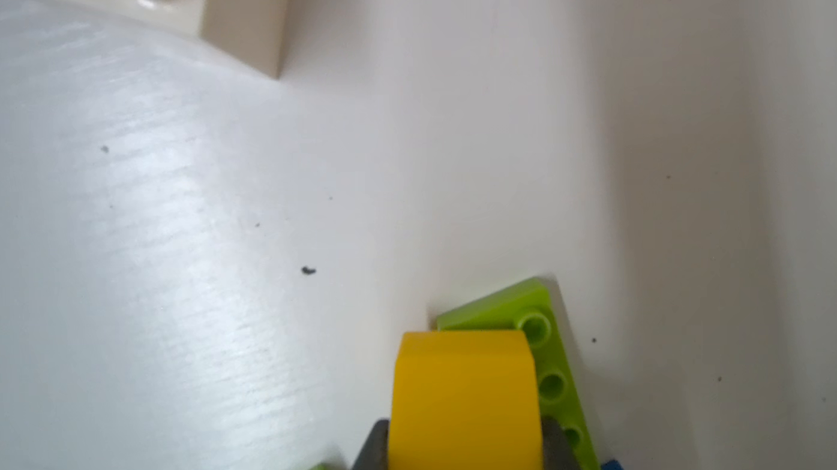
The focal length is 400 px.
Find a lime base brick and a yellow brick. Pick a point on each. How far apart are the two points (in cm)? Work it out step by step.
Lime base brick: at (517, 308), depth ≈ 10.9 cm
Yellow brick: at (465, 438), depth ≈ 8.2 cm
Difference in the image plane ≈ 2.4 cm
Depth difference = 10.9 − 8.2 = 2.7 cm
Distance = √(difference in the image plane² + depth difference²) = √(2.4² + 2.7²) = 3.6 cm
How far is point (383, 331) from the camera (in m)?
0.112
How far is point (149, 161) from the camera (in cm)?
9.7
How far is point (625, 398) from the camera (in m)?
0.127
